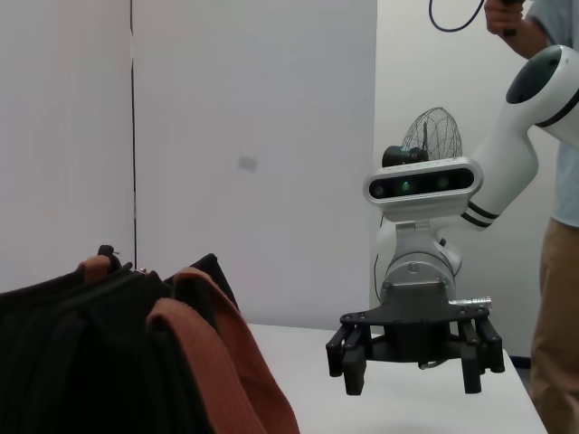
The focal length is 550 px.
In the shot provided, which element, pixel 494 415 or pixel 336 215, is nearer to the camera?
pixel 494 415

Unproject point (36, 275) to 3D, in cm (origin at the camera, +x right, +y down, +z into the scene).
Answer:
(-28.4, 6.5, 64.1)

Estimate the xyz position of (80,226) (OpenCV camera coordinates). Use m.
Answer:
(-0.265, 0.009, 0.724)

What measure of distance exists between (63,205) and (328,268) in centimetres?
39.9

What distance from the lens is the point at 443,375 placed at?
2.213ft

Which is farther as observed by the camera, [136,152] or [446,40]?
[446,40]

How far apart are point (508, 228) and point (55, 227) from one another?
2228mm

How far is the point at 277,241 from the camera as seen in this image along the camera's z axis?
87.1 centimetres

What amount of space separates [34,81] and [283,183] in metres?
0.38

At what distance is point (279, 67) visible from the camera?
2.730 ft

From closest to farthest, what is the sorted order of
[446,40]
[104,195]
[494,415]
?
1. [494,415]
2. [104,195]
3. [446,40]

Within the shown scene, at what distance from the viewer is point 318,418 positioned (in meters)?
0.57

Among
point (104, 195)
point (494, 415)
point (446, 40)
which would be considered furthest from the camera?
point (446, 40)

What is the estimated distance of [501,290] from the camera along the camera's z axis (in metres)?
2.54

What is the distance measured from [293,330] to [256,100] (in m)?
0.36

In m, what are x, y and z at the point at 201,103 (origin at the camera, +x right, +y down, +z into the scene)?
(-0.126, -0.179, 0.849)

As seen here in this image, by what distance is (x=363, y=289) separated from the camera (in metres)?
0.87

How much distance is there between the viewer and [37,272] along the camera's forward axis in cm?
64.3

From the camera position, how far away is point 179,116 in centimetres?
85.3

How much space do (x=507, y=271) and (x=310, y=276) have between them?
1.92 m

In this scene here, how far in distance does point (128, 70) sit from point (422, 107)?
5.735 feet

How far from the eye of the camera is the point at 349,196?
0.85 m

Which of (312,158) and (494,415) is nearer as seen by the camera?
(494,415)
